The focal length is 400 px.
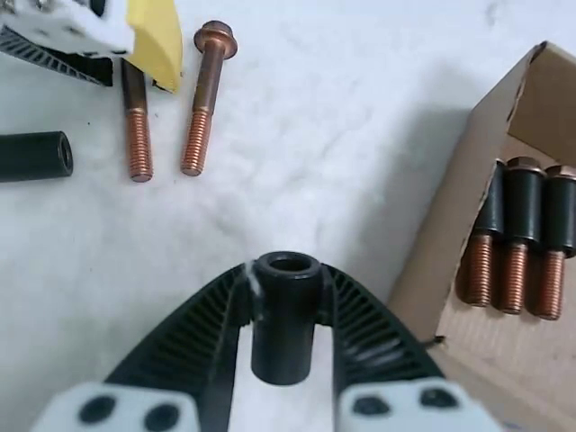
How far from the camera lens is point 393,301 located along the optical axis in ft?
0.578

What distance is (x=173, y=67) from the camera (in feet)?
0.540

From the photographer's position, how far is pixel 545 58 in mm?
182

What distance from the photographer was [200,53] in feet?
0.668

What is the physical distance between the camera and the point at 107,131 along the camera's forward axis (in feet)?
0.590

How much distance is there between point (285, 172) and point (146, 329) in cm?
9.1

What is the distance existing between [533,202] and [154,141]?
6.92 inches

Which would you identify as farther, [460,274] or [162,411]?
[460,274]

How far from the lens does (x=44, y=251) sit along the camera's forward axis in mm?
156

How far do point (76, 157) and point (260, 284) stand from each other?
0.107 metres

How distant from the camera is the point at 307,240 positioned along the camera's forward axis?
183 mm

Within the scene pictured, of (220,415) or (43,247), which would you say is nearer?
(220,415)

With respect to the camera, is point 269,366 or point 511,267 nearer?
point 269,366

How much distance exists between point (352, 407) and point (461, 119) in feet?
0.655

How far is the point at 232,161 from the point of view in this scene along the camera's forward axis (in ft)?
0.620

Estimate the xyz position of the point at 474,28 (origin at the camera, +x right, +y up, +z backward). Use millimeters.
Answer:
(114, 120, -261)

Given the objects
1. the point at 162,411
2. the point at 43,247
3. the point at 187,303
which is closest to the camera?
the point at 162,411

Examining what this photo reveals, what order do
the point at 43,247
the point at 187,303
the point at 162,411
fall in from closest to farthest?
the point at 162,411 → the point at 187,303 → the point at 43,247

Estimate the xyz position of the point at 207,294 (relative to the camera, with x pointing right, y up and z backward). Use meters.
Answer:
(-0.025, -0.022, -0.115)

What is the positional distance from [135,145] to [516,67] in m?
0.178

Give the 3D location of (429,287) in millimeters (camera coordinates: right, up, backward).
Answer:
(49, -26, -149)

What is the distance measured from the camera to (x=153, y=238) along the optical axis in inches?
6.61

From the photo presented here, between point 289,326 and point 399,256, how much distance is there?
0.087 m
